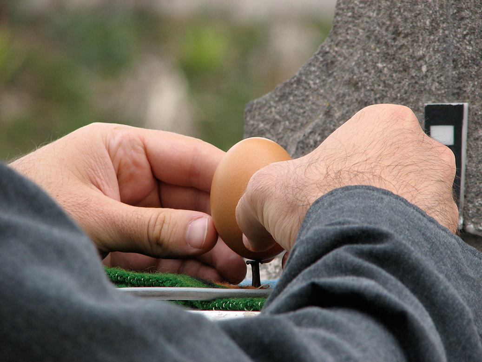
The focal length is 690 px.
(1) How far from the camera would you say the brown egg is?
Solution: Around 318 millimeters.
(2) What's the grasp width for the brown egg?
Solution: Around 38 millimeters.
